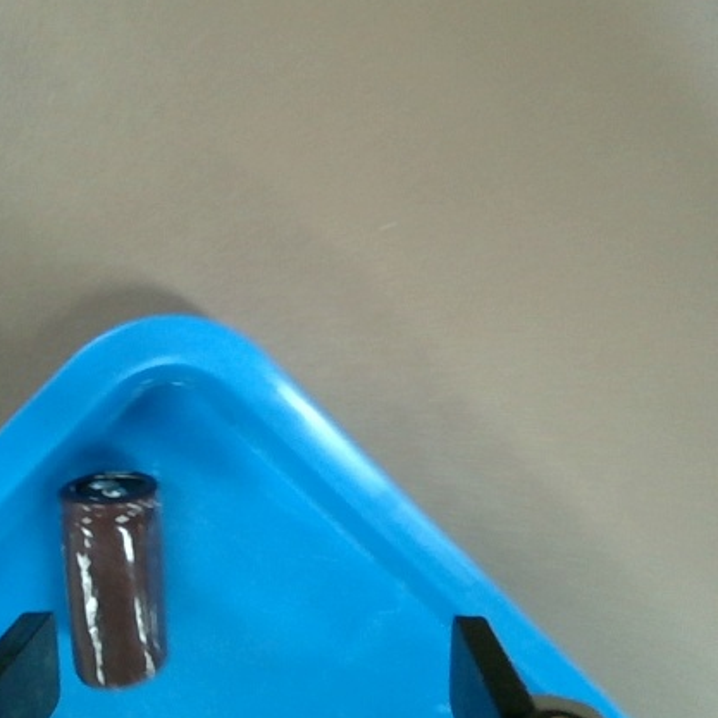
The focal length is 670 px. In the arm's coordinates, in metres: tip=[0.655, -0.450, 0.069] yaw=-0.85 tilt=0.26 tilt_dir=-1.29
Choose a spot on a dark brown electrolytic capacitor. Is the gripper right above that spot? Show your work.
Dark brown electrolytic capacitor: at (116, 579)
Where the gripper would land: (218, 539)
Offset right in the image ≈ -0.033 m
Offset up in the image ≈ 0.006 m (as if seen from straight overhead; perspective puts the point's pixel below the landing spot)
Image right, in the arm's axes = (cos(yaw), sin(yaw)) = (cos(-0.85), sin(-0.85)) = (0.660, -0.751)
Image up, in the arm's axes = (-sin(yaw), cos(yaw)) = (0.751, 0.660)
Move = offset right × image right + offset up × image up = -0.033 × (0.660, -0.751) + 0.006 × (0.751, 0.660) = (-0.017, 0.029) m
New position = tip + move = (0.655, -0.450) + (-0.017, 0.029) = (0.638, -0.421) m
Length of the move = √((-0.017)² + 0.029²) = 0.034 m
Lined up (within 0.02 m)? 0.034 ≥ 0.02, so no
